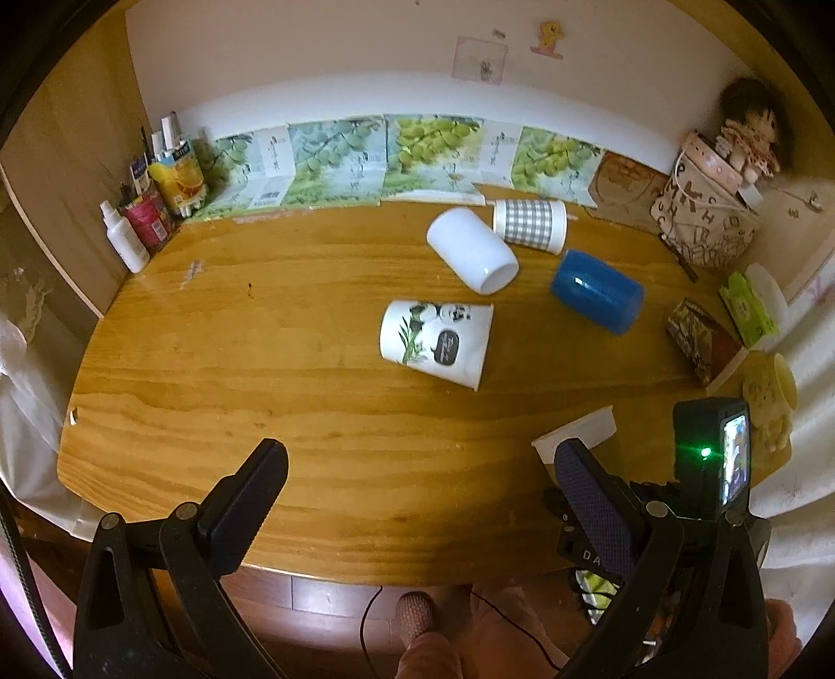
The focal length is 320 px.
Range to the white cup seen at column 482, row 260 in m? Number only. 0.301
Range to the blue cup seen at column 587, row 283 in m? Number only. 0.297
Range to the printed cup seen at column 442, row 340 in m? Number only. 0.241
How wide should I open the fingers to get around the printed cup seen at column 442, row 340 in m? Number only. 0.055
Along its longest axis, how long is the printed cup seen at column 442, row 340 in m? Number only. 0.085
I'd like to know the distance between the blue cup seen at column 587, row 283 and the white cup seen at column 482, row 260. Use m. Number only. 0.115
